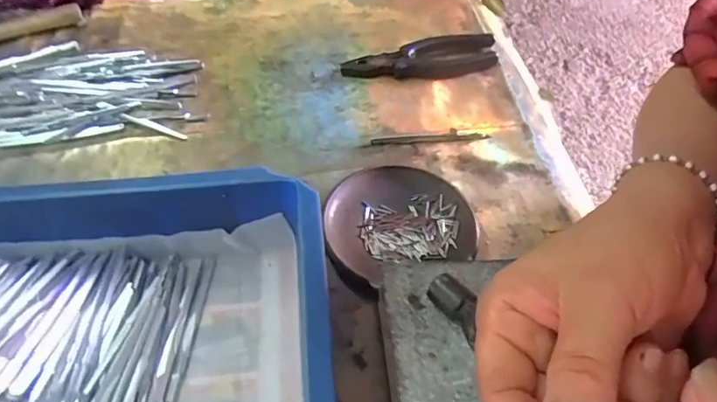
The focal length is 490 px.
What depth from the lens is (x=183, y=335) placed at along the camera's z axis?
1.015 feet

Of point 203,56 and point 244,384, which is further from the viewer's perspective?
point 203,56

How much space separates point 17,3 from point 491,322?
634mm

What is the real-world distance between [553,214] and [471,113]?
0.129m

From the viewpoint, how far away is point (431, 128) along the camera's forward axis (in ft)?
1.483

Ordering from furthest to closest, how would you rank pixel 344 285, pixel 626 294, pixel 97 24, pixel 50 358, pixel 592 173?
pixel 592 173 → pixel 97 24 → pixel 344 285 → pixel 50 358 → pixel 626 294

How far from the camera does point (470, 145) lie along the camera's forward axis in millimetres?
435

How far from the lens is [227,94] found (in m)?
0.481

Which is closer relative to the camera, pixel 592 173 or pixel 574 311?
pixel 574 311

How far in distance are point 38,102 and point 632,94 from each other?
138.9 centimetres

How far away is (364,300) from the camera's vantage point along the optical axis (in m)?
0.336

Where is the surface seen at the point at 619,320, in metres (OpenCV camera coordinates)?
(0.091, 0.041, 0.172)

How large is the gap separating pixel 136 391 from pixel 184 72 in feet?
1.094

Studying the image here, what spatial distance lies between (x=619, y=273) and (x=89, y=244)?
0.315 meters

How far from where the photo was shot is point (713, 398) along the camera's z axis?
5.85 inches

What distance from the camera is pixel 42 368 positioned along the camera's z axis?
0.881 ft

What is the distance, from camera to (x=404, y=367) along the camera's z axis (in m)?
0.252

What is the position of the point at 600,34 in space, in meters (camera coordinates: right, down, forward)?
(0.745, -0.513, 1.521)

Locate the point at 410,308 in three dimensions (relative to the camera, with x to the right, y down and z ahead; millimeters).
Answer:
(29, 59, 273)

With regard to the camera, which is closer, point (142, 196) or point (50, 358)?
point (50, 358)

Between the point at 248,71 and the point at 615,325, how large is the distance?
17.02 inches

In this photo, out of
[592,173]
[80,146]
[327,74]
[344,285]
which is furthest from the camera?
[592,173]

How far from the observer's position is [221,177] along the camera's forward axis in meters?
0.309
